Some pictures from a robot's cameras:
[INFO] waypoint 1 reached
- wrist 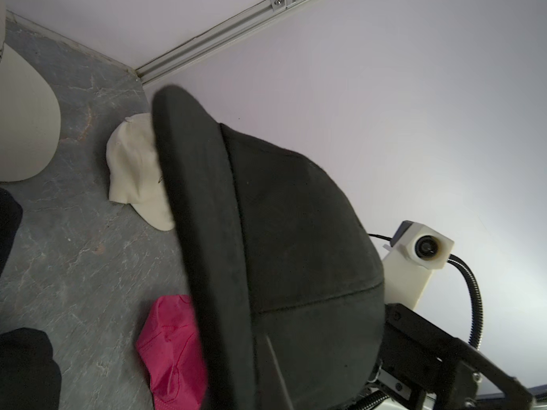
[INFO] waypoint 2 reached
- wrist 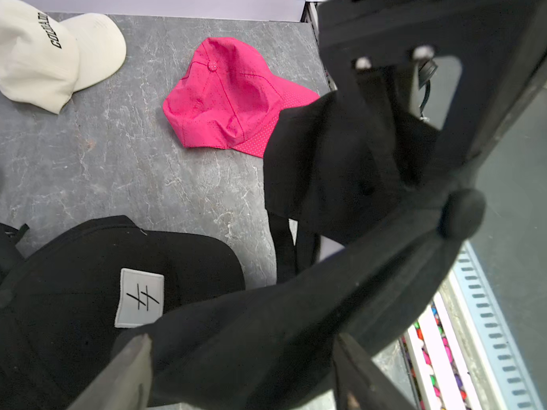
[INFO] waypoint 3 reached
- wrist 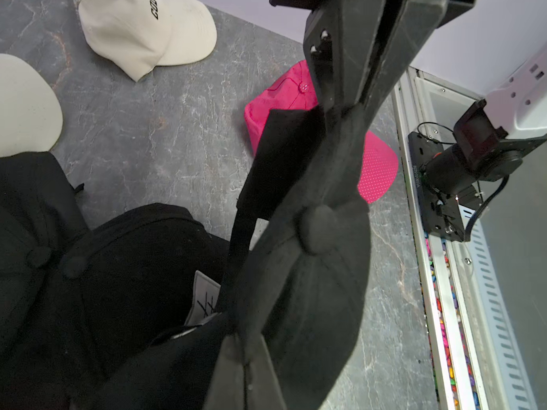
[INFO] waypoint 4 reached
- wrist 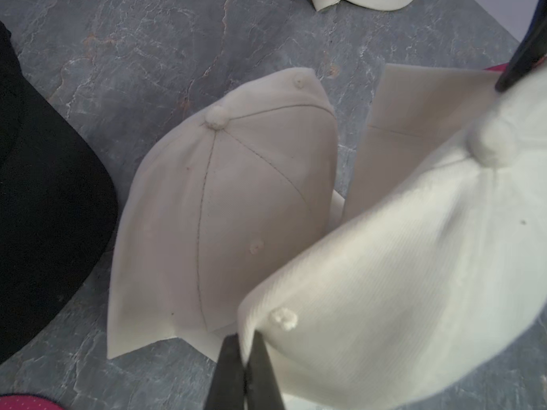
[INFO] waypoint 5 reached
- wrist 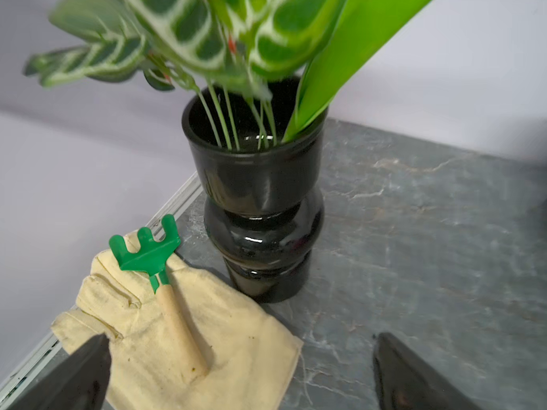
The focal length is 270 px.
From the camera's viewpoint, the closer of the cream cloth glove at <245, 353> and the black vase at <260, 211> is the black vase.
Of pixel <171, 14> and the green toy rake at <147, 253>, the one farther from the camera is the green toy rake at <147, 253>.
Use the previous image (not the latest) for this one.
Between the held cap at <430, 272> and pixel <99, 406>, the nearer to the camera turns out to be the held cap at <430, 272>.
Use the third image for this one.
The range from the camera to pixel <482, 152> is 39.4cm.
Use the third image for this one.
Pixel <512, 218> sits 54.5cm from the camera.
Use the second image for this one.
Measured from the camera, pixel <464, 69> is 6.7cm away.
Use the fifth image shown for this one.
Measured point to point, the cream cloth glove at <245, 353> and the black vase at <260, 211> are 14.0cm apart.
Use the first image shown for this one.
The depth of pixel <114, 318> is 34.1cm.
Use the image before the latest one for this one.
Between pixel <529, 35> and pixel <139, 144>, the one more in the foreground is pixel <529, 35>.
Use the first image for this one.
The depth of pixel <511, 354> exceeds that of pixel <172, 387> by 36.1cm.
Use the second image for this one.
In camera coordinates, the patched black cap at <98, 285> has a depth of 21.8cm.
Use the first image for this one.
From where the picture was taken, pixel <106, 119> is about 43.1cm away.
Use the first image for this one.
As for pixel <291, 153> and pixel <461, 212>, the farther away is pixel <461, 212>.
